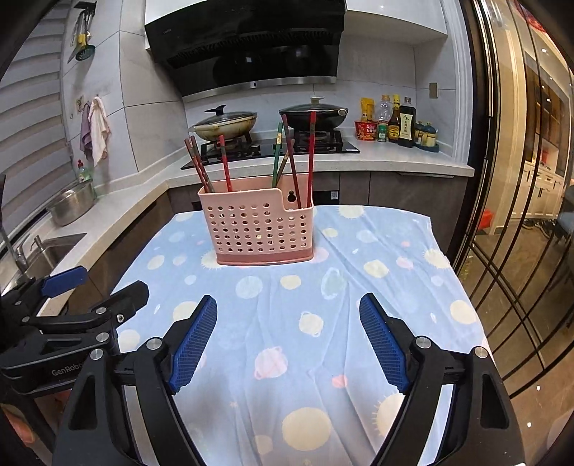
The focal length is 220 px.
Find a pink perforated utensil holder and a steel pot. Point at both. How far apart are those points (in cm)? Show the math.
Pink perforated utensil holder: pixel (254, 228), depth ≈ 36.6 cm
Steel pot: pixel (232, 125), depth ≈ 86.3 cm
Offset in the image plane ≈ 52.4 cm
Depth offset = 86.3 - 36.6 = 49.7 cm
Straight-line distance = √(offset in the image plane² + depth offset²) = √(52.4² + 49.7²) = 72.2 cm
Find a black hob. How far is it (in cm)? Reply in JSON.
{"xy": [242, 148], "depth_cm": 98.1}
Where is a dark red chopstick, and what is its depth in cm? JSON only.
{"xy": [222, 139], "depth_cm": 35.5}
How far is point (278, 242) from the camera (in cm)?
38.5
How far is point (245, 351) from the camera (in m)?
0.26
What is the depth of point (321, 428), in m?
0.17
